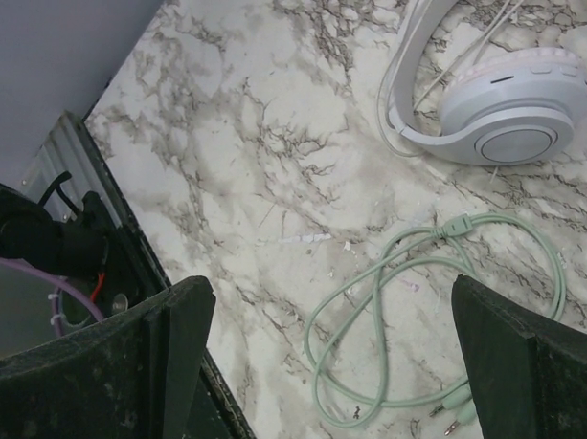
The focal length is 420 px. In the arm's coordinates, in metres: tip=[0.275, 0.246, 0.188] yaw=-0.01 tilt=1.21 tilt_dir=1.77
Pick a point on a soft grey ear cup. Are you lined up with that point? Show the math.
Soft grey ear cup: at (521, 93)
Spot straight below the gripper: (455, 318)
Error right in the image ≈ 0.067 m
Error up in the image ≈ 0.116 m
Image right, in the arm's axes = (cos(yaw), sin(yaw)) = (cos(-0.01), sin(-0.01)) = (1.000, -0.010)
Image up, in the arm's axes = (-sin(yaw), cos(yaw)) = (0.010, 1.000)
Move = error right × image right + error up × image up = 0.067 × (1.000, -0.010) + 0.116 × (0.010, 1.000) = (0.068, 0.115) m
Target = tip + move = (0.275, 0.246) + (0.068, 0.115) = (0.343, 0.361) m
Distance to move = √(0.068² + 0.115²) = 0.134 m
Lined up (within 0.02 m)? 0.134 ≥ 0.02, so no
